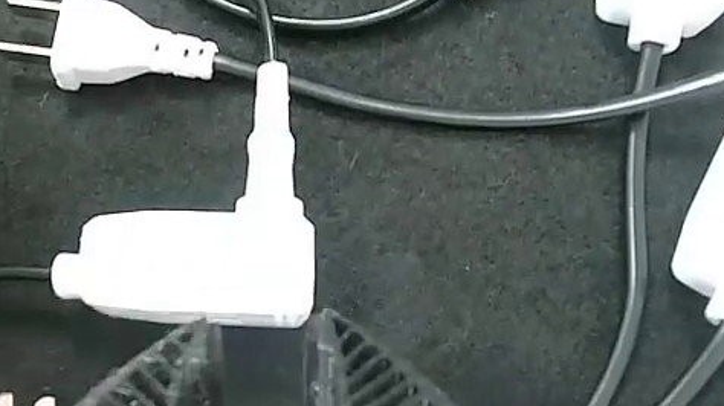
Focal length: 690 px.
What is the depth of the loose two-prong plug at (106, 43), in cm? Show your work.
Real size ≈ 2.1 cm
Opposite edges: (89, 84), (123, 6)
Size in the image = √((123 - 89)² + (84 - 6)²) = 85 px
Depth = focal length · real size / size in the image = 690 · 2.1 / 85 = 17.0 cm
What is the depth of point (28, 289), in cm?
16.9
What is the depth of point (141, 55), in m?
0.171
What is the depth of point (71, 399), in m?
0.164
